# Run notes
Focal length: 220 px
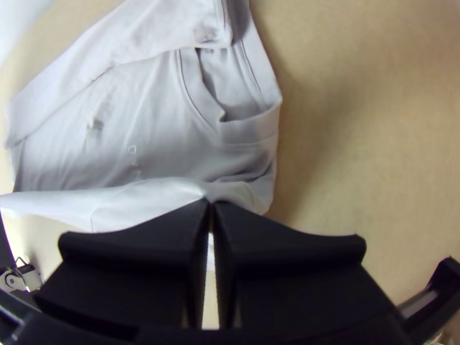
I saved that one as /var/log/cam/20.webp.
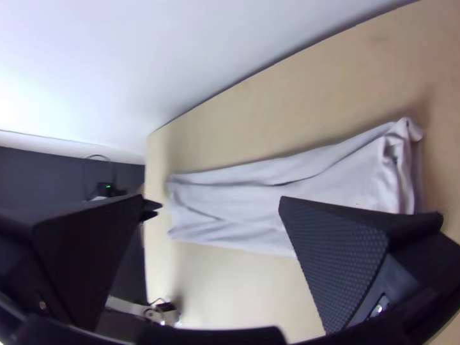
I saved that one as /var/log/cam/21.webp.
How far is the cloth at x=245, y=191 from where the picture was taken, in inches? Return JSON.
{"value_in": 16.7}
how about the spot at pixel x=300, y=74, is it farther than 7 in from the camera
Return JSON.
{"value": true}
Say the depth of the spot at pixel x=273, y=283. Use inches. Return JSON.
{"value_in": 14.3}
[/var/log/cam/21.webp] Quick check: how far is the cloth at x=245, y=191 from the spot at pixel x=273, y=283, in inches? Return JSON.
{"value_in": 7.3}
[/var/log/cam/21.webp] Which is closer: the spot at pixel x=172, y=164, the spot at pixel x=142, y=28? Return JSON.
{"value": "spot at pixel x=142, y=28"}
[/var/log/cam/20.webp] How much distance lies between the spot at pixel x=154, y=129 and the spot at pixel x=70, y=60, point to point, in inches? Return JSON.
{"value_in": 7.1}
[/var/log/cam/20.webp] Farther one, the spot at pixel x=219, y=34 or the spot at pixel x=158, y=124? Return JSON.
{"value": "spot at pixel x=158, y=124"}
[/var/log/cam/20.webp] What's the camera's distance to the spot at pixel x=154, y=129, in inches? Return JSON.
{"value_in": 8.4}
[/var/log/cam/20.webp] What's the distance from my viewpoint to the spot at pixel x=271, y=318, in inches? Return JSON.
{"value_in": 1.2}
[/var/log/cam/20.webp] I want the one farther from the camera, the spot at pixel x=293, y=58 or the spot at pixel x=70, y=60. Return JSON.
{"value": "spot at pixel x=70, y=60"}
